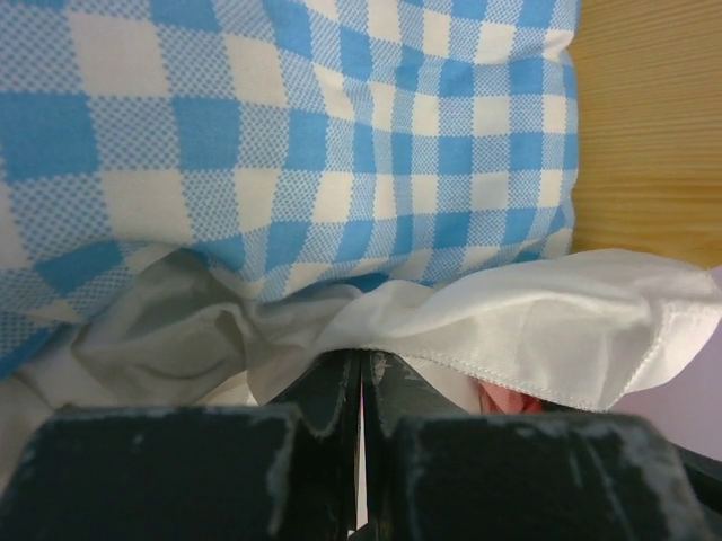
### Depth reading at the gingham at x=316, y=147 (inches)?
around 3.1in

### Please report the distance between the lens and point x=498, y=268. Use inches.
around 4.7in

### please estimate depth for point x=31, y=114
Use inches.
around 2.0in

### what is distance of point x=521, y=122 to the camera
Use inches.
around 4.7in

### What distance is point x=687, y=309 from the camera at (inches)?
around 4.1in

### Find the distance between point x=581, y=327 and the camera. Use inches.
around 4.2in

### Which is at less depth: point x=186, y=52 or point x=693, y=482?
point x=186, y=52

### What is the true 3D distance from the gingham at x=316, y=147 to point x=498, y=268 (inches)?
around 2.5in

